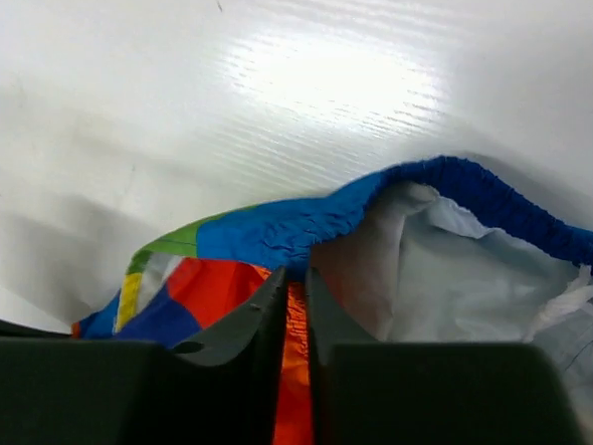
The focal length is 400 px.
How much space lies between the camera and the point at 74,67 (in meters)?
0.27

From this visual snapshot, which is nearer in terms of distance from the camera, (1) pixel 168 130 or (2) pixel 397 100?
(2) pixel 397 100

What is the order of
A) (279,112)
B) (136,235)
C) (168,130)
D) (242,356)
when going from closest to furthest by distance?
1. (242,356)
2. (279,112)
3. (168,130)
4. (136,235)

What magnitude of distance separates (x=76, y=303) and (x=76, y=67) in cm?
18.9

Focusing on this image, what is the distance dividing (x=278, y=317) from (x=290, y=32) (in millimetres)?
158

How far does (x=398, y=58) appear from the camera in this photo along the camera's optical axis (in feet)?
0.62

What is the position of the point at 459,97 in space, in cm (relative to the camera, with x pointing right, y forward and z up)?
(7.8, 18.5, 6.0)

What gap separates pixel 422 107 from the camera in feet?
0.63

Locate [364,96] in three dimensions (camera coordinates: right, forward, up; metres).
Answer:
(0.035, 0.202, 0.065)

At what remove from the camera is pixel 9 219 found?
0.34 meters

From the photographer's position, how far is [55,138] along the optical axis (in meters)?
0.29

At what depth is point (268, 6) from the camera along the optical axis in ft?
0.68

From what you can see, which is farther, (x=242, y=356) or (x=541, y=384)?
(x=242, y=356)

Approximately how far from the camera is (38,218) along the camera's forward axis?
1.058 ft

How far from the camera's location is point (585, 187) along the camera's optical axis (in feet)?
0.57

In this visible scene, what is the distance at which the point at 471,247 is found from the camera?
187mm

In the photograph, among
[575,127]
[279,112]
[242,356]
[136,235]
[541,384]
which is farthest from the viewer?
[136,235]

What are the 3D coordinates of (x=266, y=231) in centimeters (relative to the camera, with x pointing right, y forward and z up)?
(-1.3, 17.8, -0.4)

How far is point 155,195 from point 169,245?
0.279 ft

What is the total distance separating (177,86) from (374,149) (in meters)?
0.13

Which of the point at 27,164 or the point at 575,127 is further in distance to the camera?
the point at 27,164

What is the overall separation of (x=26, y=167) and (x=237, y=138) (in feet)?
0.62

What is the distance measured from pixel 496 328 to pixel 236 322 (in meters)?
0.14
